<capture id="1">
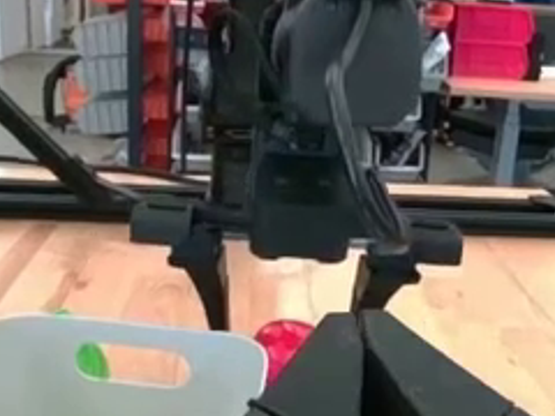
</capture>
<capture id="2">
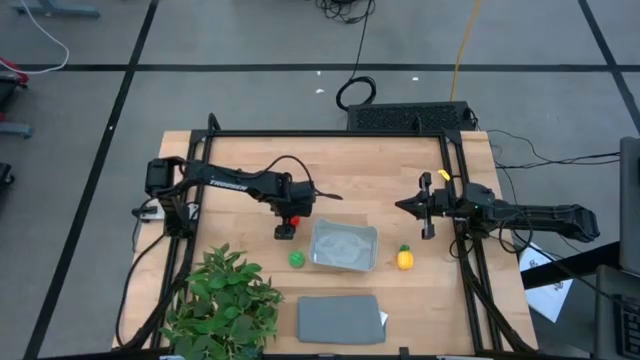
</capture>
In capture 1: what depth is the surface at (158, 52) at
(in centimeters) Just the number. 205.7
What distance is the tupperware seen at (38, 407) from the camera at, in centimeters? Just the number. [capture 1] 34.8
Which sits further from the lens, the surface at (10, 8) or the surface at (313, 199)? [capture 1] surface at (10, 8)
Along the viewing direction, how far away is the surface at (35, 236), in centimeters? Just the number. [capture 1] 62.7
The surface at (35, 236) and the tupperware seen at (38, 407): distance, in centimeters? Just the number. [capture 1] 30.1
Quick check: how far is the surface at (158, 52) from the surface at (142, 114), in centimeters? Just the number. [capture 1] 17.5
